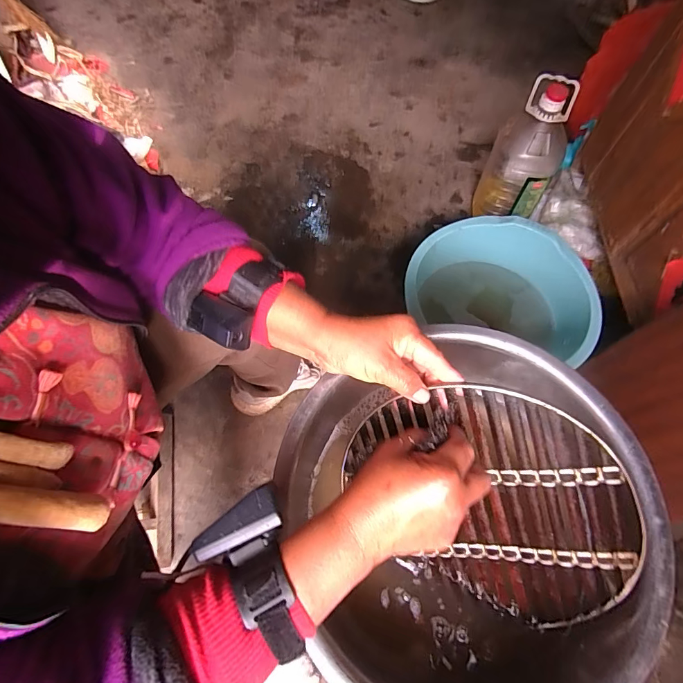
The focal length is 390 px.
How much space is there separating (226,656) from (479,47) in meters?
1.897

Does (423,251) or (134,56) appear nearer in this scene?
(423,251)

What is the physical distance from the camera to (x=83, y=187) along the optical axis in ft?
0.856

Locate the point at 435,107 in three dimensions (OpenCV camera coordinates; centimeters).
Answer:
(31.8, -79.4, 132.9)

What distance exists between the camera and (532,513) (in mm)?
356

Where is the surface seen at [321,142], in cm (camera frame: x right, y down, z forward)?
(-6.4, -62.4, 122.9)

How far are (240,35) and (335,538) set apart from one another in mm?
1857

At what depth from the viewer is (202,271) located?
13.24 inches

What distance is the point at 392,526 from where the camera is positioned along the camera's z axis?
28.1cm

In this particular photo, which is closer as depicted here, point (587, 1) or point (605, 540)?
point (605, 540)

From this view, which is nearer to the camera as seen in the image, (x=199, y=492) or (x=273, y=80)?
(x=199, y=492)

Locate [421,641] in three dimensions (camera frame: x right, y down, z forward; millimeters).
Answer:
(78, 293, 383)

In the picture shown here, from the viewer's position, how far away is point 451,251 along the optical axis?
88.9 cm

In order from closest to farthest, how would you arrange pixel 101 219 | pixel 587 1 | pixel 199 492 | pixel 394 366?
pixel 101 219 < pixel 394 366 < pixel 199 492 < pixel 587 1

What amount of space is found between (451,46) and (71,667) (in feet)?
6.279

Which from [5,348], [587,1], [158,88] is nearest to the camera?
[5,348]

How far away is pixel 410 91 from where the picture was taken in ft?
4.461

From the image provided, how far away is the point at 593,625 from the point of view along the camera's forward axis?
38.5 centimetres

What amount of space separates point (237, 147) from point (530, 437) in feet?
3.971

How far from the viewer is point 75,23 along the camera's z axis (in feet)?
5.120

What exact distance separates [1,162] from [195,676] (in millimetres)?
299

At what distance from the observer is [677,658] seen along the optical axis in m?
0.679

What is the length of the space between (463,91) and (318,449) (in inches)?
57.15
